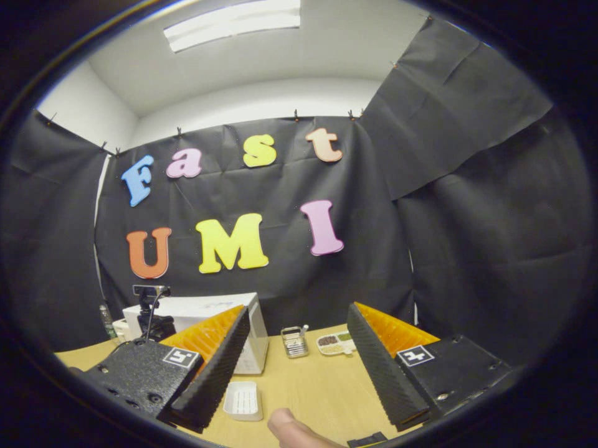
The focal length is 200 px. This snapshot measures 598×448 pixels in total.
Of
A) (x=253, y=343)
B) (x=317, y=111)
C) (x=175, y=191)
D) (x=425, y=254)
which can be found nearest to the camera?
(x=253, y=343)

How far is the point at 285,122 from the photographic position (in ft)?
3.744

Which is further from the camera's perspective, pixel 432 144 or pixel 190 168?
pixel 190 168

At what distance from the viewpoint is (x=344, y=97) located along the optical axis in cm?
128.5

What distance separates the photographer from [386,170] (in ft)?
3.235

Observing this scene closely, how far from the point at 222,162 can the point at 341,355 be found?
121.0cm

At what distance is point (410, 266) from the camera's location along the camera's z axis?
3.029 ft

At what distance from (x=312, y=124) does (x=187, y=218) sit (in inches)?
39.72

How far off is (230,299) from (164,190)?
0.807 m

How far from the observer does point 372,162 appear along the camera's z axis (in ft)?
3.450

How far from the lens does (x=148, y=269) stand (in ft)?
2.627

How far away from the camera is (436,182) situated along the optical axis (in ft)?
2.176

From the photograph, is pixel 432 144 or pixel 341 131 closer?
pixel 432 144

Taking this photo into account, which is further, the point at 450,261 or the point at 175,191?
the point at 175,191

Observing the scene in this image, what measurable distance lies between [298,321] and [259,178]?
34.47 inches

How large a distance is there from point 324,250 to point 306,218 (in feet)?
0.674

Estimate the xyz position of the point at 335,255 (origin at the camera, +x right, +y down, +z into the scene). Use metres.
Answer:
(0.183, 0.178, 0.968)

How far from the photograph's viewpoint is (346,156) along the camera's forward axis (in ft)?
3.512

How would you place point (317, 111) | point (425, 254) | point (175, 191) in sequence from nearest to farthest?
point (425, 254)
point (175, 191)
point (317, 111)

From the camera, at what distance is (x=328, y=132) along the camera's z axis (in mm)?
1124

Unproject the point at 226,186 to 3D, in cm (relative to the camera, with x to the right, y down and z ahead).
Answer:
(-39.5, -23.3, 101.9)

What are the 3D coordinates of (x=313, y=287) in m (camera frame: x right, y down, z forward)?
(0.071, 0.349, 0.921)

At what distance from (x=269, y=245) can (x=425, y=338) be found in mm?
914
